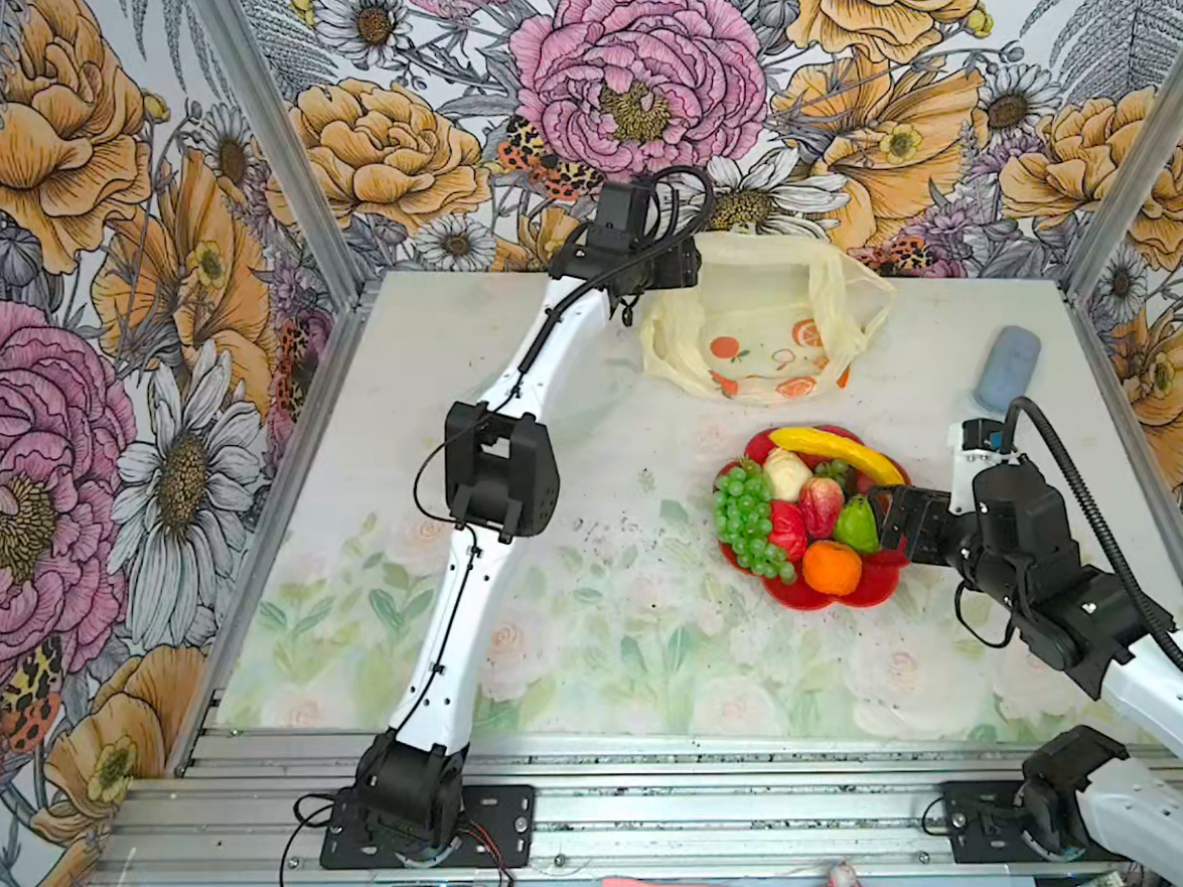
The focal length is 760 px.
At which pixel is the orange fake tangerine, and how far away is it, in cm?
(830, 566), 87.6 cm
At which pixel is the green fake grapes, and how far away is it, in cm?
(743, 495), 89.0 cm
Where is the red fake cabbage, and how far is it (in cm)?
(788, 531), 89.4 cm
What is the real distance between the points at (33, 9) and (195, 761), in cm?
75.2
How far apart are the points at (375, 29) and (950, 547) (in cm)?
89.0
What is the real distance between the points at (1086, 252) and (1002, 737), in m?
0.761
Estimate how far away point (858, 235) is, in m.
1.195
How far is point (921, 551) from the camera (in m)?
0.725
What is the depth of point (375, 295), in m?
1.241
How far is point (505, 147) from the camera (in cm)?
108.5
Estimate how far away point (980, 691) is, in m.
0.847
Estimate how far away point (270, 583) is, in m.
0.923
